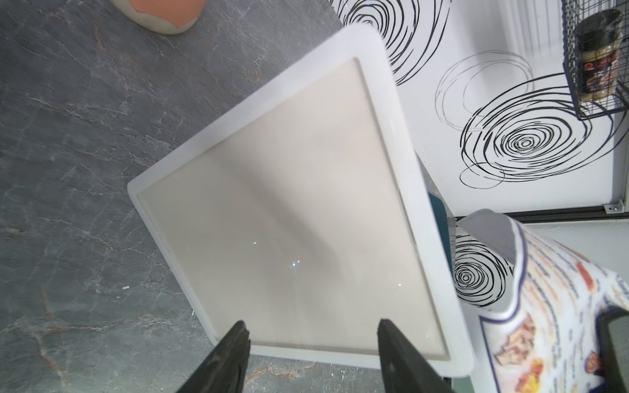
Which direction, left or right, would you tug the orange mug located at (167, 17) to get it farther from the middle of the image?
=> Left.
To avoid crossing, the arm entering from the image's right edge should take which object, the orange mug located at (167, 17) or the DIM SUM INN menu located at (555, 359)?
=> The DIM SUM INN menu.
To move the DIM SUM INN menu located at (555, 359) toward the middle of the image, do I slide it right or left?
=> Left.
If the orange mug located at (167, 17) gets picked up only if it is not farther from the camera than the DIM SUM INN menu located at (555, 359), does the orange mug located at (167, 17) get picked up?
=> No.
